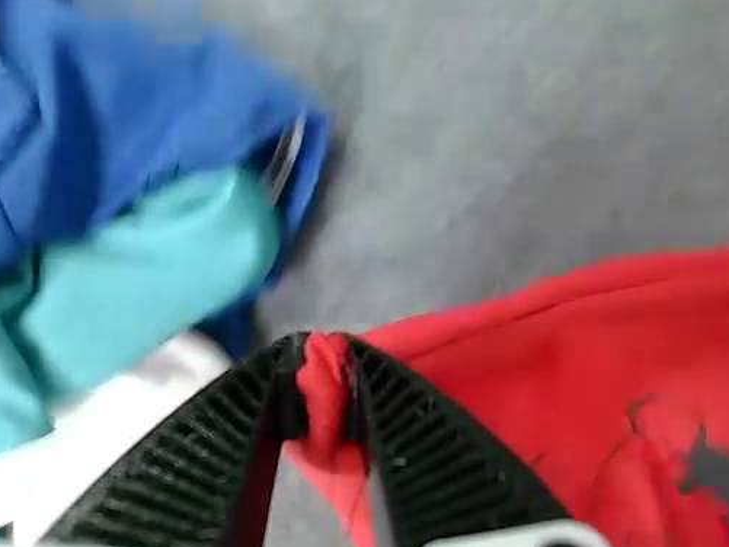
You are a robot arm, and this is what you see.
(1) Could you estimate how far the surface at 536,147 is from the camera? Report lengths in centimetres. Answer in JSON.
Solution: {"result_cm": 25.9}
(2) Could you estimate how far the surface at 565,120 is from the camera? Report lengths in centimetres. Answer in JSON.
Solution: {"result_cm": 25.7}
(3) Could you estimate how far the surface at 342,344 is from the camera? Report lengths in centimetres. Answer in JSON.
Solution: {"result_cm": 12.8}
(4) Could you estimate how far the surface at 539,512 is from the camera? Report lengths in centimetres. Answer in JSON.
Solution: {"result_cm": 8.4}
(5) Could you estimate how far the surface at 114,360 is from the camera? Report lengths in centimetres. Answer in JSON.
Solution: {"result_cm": 22.9}
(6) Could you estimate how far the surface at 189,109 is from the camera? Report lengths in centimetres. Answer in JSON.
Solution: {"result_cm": 22.6}
